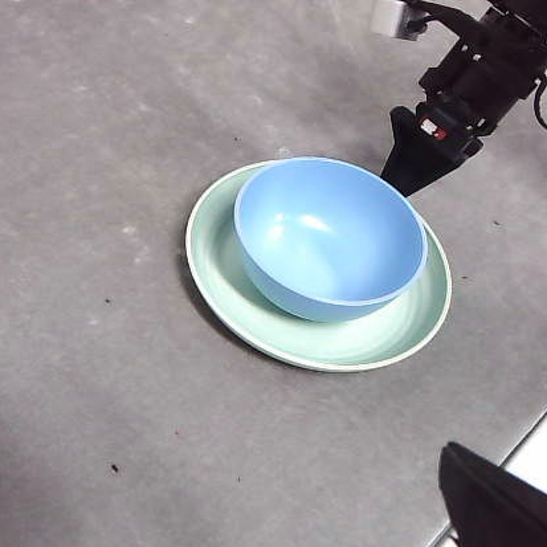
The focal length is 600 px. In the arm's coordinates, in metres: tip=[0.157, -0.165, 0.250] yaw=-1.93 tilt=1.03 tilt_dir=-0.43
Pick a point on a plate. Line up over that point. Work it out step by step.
Plate: at (376, 341)
Where the gripper would land: below the picture
Gap right in the picture ≈ 0.138 m
Gap up in the picture ≈ 0.201 m
Picture right, in the arm's axes = (cos(yaw), sin(yaw)) = (cos(-1.93), sin(-1.93)) = (-0.352, -0.936)
Picture up, in the arm's axes = (-sin(yaw), cos(yaw)) = (0.936, -0.352)
Move = gap right · picture right + gap up · picture up = 0.138 · (-0.352, -0.936) + 0.201 · (0.936, -0.352) = (0.140, -0.200) m
New position = tip + move = (0.157, -0.165) + (0.140, -0.200) = (0.297, -0.365) m
Distance to move = √(0.140² + (-0.200)²) = 0.244 m
Lined up before the move (within 0.02 m)? 0.244 ≥ 0.02, so no
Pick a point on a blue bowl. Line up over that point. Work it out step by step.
Blue bowl: at (333, 241)
Where the gripper would land: below the picture
Gap right in the picture ≈ 0.114 m
Gap up in the picture ≈ 0.288 m
Picture right, in the arm's axes = (cos(yaw), sin(yaw)) = (cos(-1.93), sin(-1.93)) = (-0.352, -0.936)
Picture up, in the arm's axes = (-sin(yaw), cos(yaw)) = (0.936, -0.352)
Move = gap right · picture right + gap up · picture up = 0.114 · (-0.352, -0.936) + 0.288 · (0.936, -0.352) = (0.229, -0.208) m
New position = tip + move = (0.157, -0.165) + (0.229, -0.208) = (0.386, -0.373) m
Distance to move = √(0.229² + (-0.208)²) = 0.309 m
Lined up before the move (within 0.02 m)? 0.309 ≥ 0.02, so no
